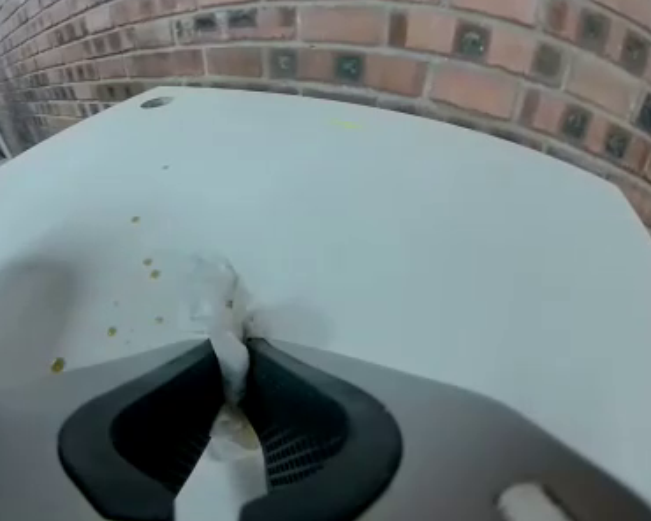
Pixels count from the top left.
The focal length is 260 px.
camera range to pixel 438,154	26.9 cm
pixel 453,377-pixel 298,161 closer to camera	pixel 453,377
nearer item, pixel 159,252 vs pixel 169,2	pixel 159,252
pixel 178,328 camera depth	11.6 cm
Distance (pixel 298,161, pixel 438,154)	15.1 cm
camera depth of pixel 259,359	9.4 cm
